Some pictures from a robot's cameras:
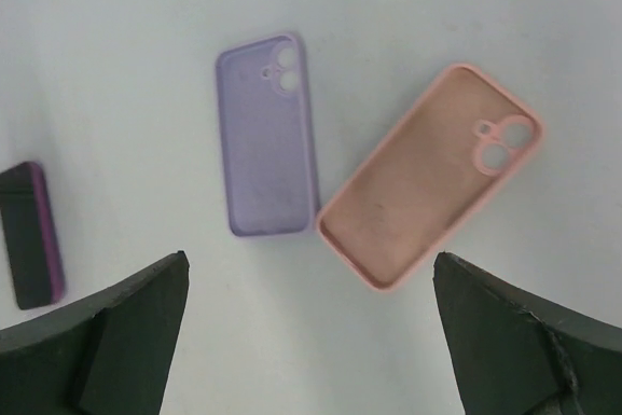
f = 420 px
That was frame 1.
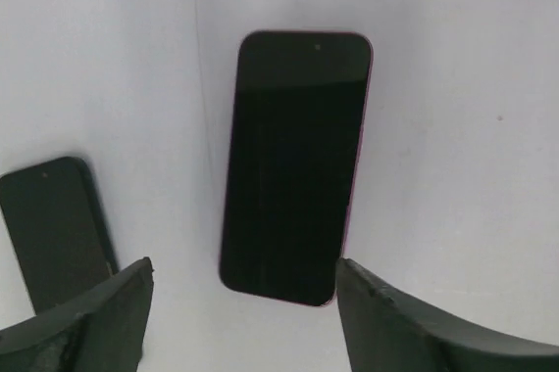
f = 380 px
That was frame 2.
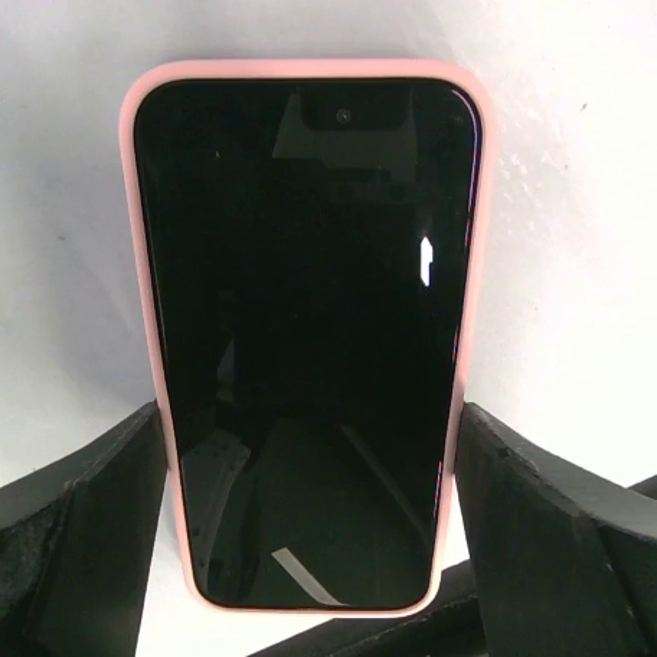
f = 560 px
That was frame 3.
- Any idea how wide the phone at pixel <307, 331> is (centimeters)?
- 7.5 cm
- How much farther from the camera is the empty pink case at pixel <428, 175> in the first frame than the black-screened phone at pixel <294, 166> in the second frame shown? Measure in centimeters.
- 6.9 cm
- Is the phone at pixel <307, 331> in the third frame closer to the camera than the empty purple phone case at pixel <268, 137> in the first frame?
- Yep
